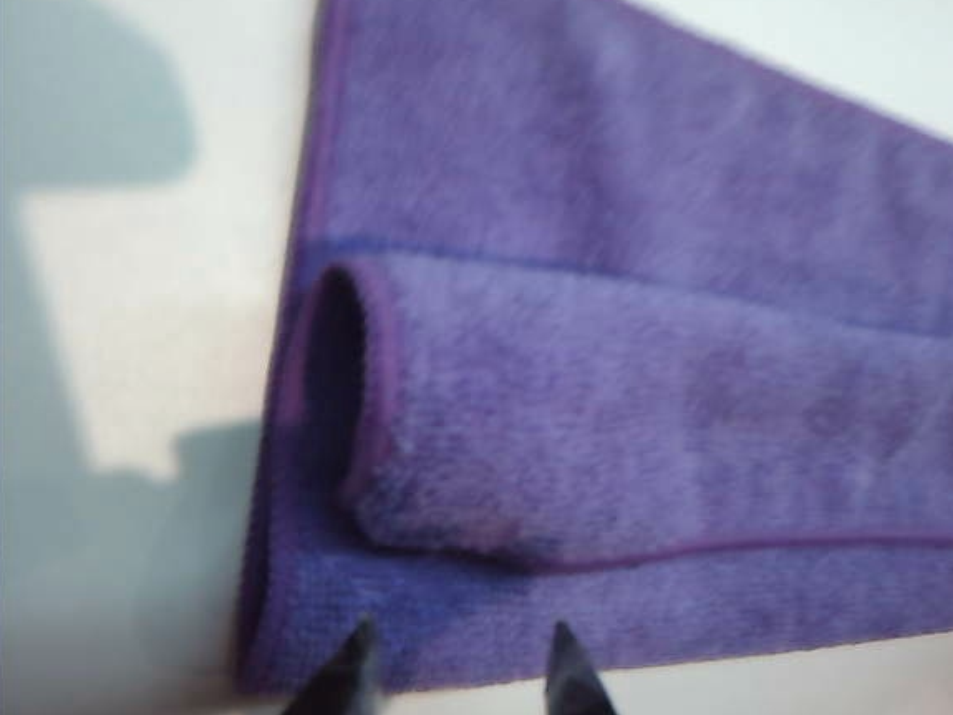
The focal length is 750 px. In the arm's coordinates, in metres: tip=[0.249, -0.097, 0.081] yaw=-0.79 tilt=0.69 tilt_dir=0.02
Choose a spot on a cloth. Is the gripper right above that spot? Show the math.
Cloth: pixel (665, 347)
Going straight down, the gripper lands at: (351, 546)
Offset right in the picture ≈ 0.059 m
Offset up in the picture ≈ 0.038 m
Picture right, in the arm's axes = (cos(yaw), sin(yaw)) = (cos(-0.79), sin(-0.79)) = (0.704, -0.710)
Picture up, in the arm's axes = (-sin(yaw), cos(yaw)) = (0.710, 0.704)
Move = offset right × picture right + offset up × picture up = 0.059 × (0.704, -0.710) + 0.038 × (0.710, 0.704) = (0.069, -0.015) m
New position = tip + move = (0.249, -0.097) + (0.069, -0.015) = (0.318, -0.112) m
Distance to move = √(0.069² + (-0.015)²) = 0.071 m
Lined up (within 0.02 m)? 0.071 ≥ 0.02, so no
